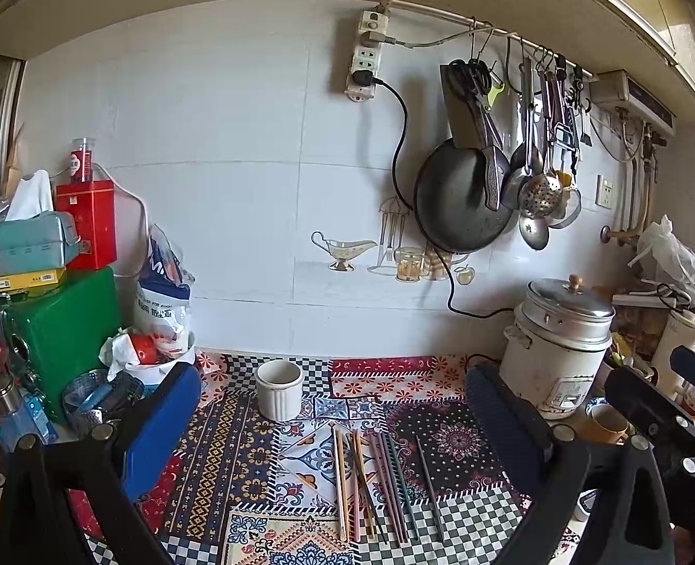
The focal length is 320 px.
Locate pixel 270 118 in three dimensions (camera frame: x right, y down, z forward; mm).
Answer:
(-149, -324, 551)

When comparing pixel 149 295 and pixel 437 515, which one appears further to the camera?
pixel 149 295

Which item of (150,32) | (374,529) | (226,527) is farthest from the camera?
(150,32)

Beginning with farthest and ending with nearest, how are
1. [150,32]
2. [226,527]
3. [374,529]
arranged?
[150,32], [374,529], [226,527]

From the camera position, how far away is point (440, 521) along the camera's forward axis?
0.356 metres

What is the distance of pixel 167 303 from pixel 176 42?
567 mm

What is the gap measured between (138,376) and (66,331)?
0.169 m

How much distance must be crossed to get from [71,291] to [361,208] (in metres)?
0.604

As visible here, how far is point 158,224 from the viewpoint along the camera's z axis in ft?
1.939

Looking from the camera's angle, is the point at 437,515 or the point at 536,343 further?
the point at 536,343

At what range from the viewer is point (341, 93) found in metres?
0.547

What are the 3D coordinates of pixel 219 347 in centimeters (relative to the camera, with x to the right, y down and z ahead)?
(-30.2, 15.6, 69.7)

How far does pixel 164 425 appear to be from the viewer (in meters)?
0.080

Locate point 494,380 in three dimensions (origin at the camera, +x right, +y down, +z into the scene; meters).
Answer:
(0.051, 0.034, 0.097)

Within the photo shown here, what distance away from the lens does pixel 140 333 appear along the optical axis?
55.1cm

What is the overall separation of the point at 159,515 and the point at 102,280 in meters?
0.477

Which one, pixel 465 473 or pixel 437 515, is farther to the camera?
pixel 465 473

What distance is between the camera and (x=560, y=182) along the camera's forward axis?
1.736ft

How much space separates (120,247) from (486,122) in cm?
82.0

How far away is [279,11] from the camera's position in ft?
1.536

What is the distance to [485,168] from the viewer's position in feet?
1.730

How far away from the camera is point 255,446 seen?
1.591 feet

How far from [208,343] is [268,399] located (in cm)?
25.1
